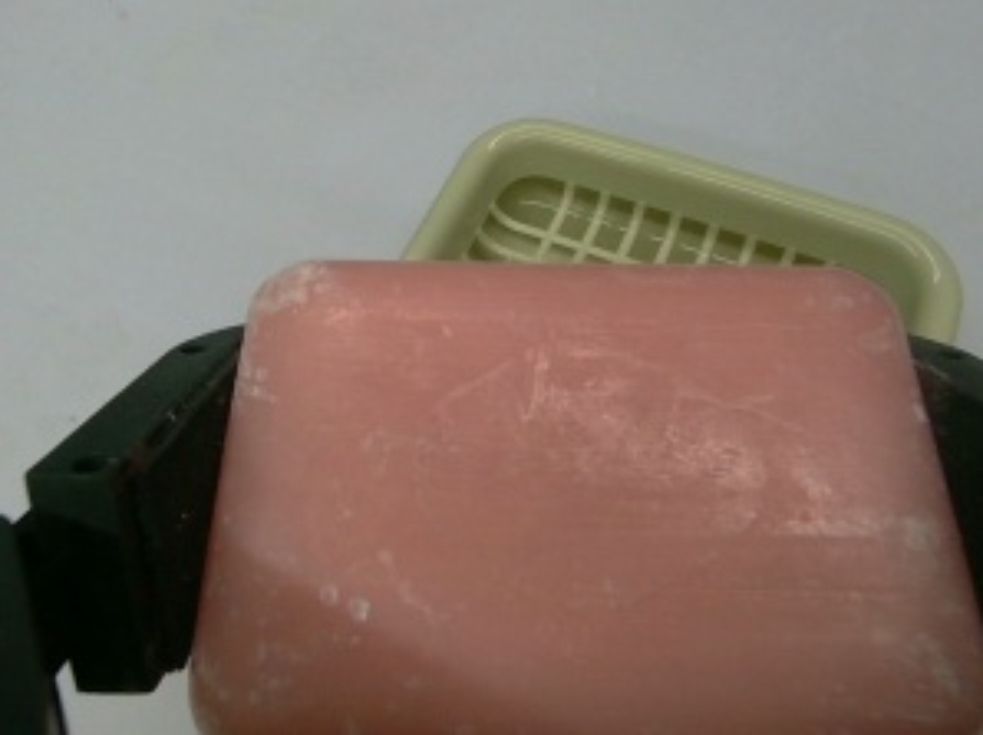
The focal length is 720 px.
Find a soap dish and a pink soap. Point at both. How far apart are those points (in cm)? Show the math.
Soap dish: pixel (562, 192), depth ~ 19.4 cm
Pink soap: pixel (585, 512), depth ~ 6.8 cm
Offset across the image ~ 5.7 cm
Depth offset = 19.4 - 6.8 = 12.6 cm
Straight-line distance = sqrt(offset across the image**2 + depth offset**2) = sqrt(5.7**2 + 12.6**2) = 13.8 cm
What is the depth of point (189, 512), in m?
0.073
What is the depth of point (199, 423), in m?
0.075
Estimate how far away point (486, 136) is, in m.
0.187
